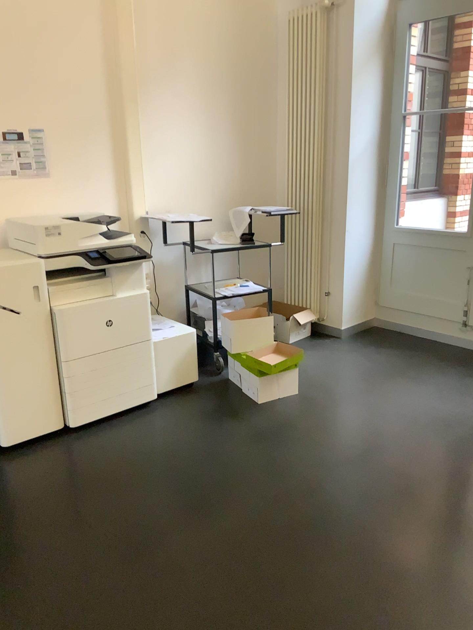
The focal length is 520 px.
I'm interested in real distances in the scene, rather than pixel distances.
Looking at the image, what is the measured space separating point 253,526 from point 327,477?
0.50m

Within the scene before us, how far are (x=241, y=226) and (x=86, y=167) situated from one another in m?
1.21

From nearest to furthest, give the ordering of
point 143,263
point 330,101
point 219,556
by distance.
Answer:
point 219,556
point 143,263
point 330,101

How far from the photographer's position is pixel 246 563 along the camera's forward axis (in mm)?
1980

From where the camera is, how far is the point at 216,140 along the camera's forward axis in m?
4.25

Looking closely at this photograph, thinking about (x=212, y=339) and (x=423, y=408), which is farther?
(x=212, y=339)

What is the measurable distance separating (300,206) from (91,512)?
3.12 metres

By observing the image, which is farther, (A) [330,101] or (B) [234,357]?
(A) [330,101]

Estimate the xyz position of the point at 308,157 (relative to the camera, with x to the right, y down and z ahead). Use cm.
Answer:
(60, -126, 437)

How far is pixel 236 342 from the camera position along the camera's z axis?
344cm

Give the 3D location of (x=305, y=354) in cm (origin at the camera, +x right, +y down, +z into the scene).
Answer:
(55, 36, 409)

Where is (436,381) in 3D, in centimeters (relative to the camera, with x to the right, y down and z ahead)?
(136, 50, 354)

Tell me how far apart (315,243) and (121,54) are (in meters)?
2.08

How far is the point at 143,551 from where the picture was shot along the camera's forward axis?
6.73 ft

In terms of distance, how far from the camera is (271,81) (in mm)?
4480

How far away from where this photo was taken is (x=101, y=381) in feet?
10.1

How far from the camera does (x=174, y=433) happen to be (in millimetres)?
2947

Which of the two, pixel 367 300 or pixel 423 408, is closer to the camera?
pixel 423 408

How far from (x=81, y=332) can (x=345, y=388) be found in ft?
5.64

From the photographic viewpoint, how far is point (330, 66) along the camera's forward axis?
4.06m

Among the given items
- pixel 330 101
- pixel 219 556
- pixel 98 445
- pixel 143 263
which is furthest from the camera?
pixel 330 101

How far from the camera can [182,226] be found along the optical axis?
13.8ft

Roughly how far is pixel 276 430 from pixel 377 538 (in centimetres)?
96
